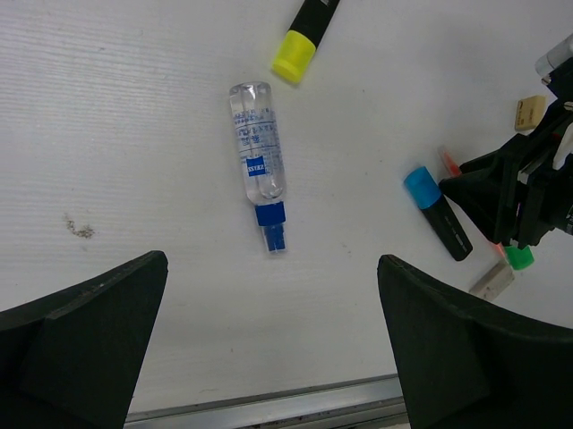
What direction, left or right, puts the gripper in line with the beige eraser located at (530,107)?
Right, I think.
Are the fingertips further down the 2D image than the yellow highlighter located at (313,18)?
Yes.
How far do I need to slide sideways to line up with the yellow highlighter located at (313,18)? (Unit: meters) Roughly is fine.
Around 0.03 meters right.
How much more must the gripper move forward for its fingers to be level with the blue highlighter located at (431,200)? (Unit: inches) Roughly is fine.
5 inches or so.
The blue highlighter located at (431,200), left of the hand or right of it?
I'd say right.
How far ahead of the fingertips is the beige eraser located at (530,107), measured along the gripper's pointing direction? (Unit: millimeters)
Approx. 243 millimeters.
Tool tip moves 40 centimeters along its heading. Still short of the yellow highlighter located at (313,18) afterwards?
no
